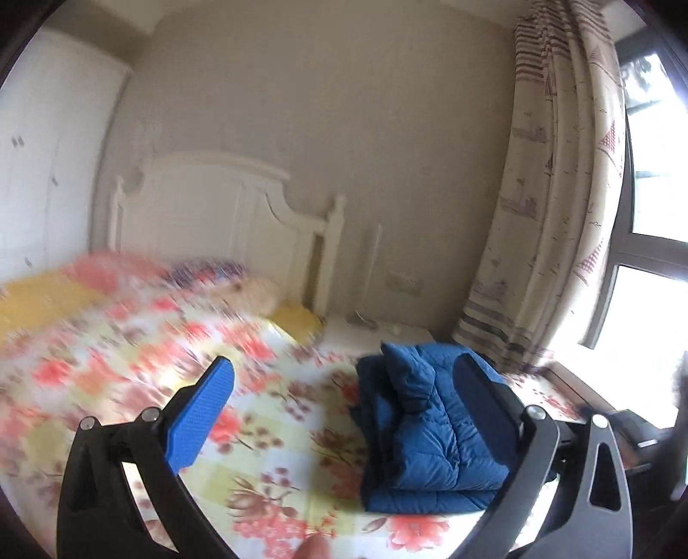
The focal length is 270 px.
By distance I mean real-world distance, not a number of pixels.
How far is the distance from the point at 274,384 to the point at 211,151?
1.373m

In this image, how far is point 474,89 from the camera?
1052 millimetres

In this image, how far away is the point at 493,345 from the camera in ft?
3.044

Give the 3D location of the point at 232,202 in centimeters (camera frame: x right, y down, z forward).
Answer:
(-57.6, -40.4, 122.4)

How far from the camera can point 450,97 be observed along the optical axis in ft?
3.578

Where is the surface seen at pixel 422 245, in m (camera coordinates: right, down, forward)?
(0.384, -0.179, 1.253)

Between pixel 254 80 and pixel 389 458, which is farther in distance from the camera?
pixel 254 80

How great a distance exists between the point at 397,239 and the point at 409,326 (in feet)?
1.420

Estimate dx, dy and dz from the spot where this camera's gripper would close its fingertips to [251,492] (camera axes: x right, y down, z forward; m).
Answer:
(-0.091, 0.171, 0.053)

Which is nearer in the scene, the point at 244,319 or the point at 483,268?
the point at 244,319

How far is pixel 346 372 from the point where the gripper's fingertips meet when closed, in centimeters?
36.6

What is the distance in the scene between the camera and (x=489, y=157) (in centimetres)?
112.9

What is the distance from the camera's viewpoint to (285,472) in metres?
0.223

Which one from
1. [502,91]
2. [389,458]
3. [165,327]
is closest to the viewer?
[389,458]

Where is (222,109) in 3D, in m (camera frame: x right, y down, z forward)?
(-0.707, -0.996, 1.172)

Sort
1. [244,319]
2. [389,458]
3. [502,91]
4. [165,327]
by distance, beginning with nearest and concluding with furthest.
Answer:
[389,458], [165,327], [244,319], [502,91]

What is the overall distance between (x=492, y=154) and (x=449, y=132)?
26.0 cm

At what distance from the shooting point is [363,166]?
1202 millimetres

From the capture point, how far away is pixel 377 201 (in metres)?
1.227

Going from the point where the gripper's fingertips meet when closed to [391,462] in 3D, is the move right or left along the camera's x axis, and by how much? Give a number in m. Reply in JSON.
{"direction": "right", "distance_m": 0.045}

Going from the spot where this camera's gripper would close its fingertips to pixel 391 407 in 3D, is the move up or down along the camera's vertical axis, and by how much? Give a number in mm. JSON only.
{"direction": "down", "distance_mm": 113}

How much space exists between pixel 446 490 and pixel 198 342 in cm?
40.6

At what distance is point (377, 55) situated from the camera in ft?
3.550

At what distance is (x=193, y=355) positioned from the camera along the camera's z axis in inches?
13.61

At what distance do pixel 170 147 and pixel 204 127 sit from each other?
262 mm

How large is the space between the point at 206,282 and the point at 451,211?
3.804ft

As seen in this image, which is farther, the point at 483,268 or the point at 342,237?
the point at 342,237
